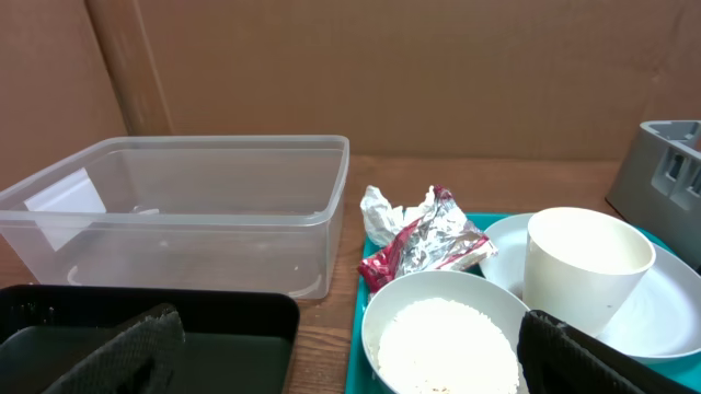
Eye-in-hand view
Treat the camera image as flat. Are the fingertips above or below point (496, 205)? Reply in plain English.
In the camera image, the fingertips are below point (496, 205).
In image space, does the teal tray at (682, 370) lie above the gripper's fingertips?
No.
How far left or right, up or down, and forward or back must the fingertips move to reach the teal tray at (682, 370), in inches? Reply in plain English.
Relative to the jaws and in their own frame, the teal tray at (682, 370) is 9.4 inches right, 5.9 inches down and 4.1 inches forward.
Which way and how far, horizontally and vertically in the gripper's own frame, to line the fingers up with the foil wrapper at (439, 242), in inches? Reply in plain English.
The alignment correction needed for the foil wrapper at (439, 242) in the gripper's own frame is 3.2 inches right and 4.2 inches down.
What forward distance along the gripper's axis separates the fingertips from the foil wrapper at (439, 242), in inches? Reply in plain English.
In the pointing direction, the distance still to close between the jaws and the foil wrapper at (439, 242) is 7.9 inches.
